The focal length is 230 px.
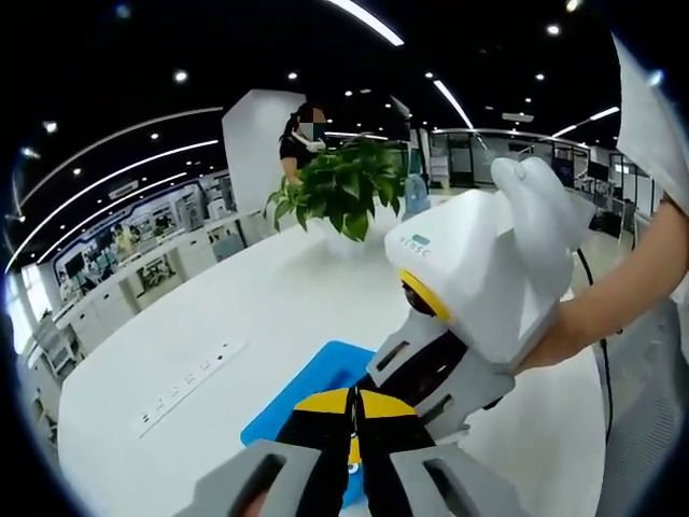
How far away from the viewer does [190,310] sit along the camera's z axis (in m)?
0.509

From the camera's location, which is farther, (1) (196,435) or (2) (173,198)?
(2) (173,198)

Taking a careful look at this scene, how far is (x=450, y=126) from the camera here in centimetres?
428.0

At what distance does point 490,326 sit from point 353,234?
509 millimetres

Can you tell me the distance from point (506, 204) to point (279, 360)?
353 millimetres

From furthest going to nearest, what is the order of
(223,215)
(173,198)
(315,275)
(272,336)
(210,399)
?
(173,198)
(223,215)
(315,275)
(272,336)
(210,399)

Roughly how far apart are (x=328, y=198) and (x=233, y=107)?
326.5 cm

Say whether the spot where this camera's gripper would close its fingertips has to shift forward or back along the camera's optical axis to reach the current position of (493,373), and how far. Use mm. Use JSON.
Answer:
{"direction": "back", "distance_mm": 27}

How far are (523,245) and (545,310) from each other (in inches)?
1.07

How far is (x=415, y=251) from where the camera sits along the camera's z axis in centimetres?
8.1

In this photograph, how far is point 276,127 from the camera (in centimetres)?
241.5

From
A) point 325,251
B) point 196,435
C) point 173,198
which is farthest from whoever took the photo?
point 173,198

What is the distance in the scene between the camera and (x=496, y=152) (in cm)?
411.9

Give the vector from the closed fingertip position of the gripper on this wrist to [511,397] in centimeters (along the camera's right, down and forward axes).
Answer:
(18.6, 8.9, 8.4)

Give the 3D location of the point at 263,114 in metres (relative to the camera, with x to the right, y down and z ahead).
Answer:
(-1.203, -2.097, 2.194)

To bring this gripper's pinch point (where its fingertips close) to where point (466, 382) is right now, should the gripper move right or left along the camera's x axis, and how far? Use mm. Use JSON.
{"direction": "right", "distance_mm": 53}

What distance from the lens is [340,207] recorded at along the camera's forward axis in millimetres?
539

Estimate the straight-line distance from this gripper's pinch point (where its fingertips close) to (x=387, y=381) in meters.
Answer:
0.025

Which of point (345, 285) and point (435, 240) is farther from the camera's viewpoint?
point (345, 285)

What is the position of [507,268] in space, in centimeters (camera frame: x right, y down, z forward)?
(5.2, -0.3, 6.5)

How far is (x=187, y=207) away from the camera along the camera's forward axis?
2196 mm

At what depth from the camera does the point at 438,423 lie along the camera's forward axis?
9.7 centimetres

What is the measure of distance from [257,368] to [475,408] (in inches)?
12.70

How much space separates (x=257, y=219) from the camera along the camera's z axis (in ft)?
9.482

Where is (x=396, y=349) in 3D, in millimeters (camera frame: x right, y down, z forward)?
(26, 47, 141)

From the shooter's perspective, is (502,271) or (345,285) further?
(345,285)

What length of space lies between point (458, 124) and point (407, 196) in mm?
5479
